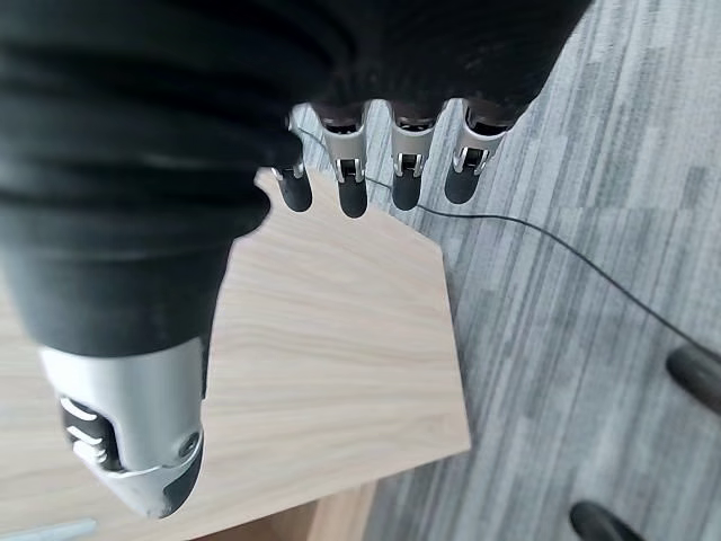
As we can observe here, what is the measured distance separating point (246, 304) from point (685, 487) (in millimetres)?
651

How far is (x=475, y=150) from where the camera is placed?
0.138 meters

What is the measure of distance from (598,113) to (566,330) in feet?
1.303

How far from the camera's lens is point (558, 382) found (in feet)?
2.033

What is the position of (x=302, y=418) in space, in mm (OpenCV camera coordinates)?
(-49, 163, 445)

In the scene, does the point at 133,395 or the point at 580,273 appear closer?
the point at 133,395

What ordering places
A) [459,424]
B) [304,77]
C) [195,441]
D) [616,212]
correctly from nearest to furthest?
1. [304,77]
2. [195,441]
3. [616,212]
4. [459,424]

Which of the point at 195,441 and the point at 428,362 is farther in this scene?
the point at 428,362

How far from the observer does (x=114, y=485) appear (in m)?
0.079

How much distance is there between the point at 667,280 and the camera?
1.784ft

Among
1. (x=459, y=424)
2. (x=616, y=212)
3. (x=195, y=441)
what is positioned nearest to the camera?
(x=195, y=441)

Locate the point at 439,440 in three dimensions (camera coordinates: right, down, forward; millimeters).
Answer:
(181, 282, 662)

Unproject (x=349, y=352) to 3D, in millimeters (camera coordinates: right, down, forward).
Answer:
(11, 97, 535)

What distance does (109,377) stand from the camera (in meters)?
0.064

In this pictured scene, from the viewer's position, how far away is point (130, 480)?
0.078 meters

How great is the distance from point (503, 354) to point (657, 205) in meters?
0.344

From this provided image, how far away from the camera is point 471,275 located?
75.9 centimetres

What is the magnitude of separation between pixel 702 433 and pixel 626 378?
108 mm

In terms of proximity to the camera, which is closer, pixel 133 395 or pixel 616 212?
pixel 133 395

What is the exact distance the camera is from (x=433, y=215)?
84.9 cm

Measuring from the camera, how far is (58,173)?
0.045m

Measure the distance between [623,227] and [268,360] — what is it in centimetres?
60.8

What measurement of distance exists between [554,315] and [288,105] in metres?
0.701
